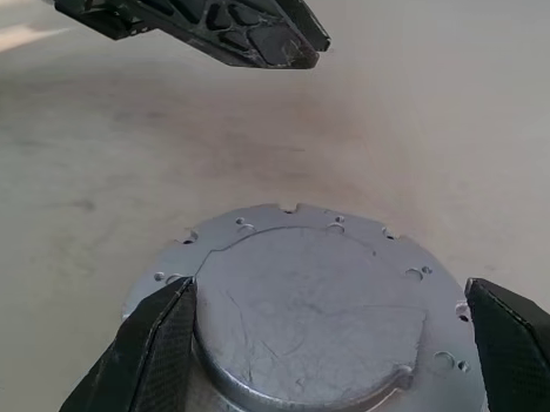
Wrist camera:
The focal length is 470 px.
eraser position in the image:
not in frame
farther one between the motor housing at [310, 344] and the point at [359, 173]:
the point at [359, 173]
